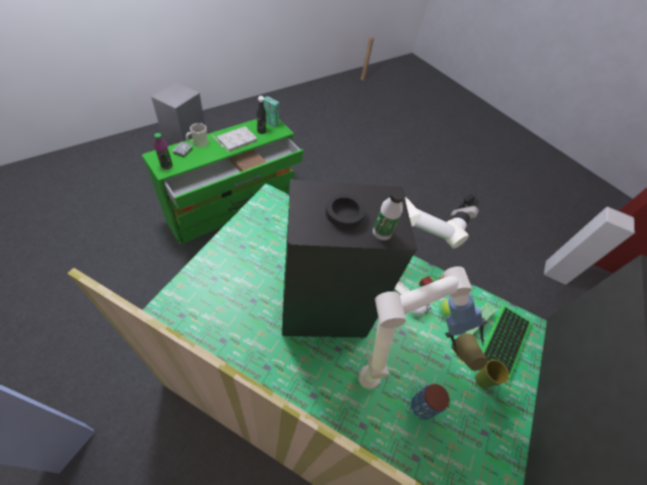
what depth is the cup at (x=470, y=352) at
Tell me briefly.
That's 112.7 centimetres.
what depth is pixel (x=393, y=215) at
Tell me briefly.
That's 85.3 centimetres.
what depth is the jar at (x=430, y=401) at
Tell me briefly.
That's 114.1 centimetres.
